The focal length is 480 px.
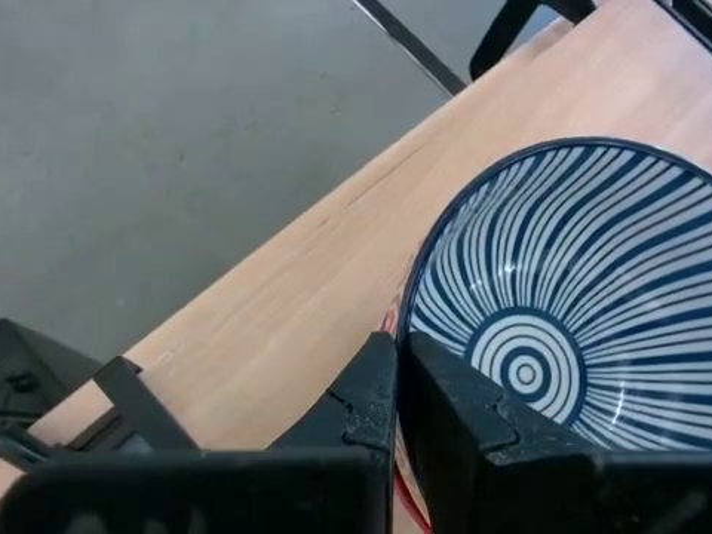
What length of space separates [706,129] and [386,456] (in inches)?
13.98

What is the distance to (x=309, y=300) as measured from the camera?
0.200m

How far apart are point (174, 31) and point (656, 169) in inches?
58.25

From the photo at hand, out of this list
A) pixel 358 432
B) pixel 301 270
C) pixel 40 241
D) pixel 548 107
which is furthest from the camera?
pixel 40 241

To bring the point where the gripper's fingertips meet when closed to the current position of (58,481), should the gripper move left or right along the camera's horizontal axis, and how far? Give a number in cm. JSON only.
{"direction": "left", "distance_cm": 3.2}

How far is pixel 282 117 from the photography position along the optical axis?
1324 mm

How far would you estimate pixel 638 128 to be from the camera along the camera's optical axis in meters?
0.294

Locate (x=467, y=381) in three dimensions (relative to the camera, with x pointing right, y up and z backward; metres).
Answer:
(0.018, -0.019, -0.079)

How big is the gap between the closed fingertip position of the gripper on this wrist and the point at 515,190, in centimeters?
6.6

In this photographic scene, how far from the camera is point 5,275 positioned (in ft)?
3.384

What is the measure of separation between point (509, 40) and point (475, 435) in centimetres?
59.3

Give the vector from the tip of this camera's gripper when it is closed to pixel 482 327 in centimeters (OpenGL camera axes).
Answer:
(3.0, 0.1, -4.2)

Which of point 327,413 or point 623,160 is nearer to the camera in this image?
point 327,413

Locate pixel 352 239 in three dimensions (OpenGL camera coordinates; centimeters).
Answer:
(-0.2, 1.2, -21.5)

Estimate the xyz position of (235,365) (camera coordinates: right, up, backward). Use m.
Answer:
(-0.047, -0.039, -0.187)

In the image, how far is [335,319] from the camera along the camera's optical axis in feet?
0.654

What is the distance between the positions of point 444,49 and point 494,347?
1592 millimetres

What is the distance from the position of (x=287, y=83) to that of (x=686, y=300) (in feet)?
4.465

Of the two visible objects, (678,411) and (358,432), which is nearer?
(358,432)

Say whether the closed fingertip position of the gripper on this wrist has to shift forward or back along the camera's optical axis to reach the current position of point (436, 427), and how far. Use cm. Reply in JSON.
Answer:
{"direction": "back", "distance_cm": 3.2}

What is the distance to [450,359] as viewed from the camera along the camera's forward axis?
0.089 m

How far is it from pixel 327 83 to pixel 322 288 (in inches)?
51.68

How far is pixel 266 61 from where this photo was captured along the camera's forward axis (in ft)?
4.513

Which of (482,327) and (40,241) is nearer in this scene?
(482,327)

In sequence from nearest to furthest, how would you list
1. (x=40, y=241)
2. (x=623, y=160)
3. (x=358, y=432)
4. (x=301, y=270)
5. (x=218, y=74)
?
(x=358, y=432)
(x=623, y=160)
(x=301, y=270)
(x=40, y=241)
(x=218, y=74)

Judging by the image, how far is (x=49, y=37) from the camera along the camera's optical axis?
4.099ft

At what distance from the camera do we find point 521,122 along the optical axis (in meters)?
0.272
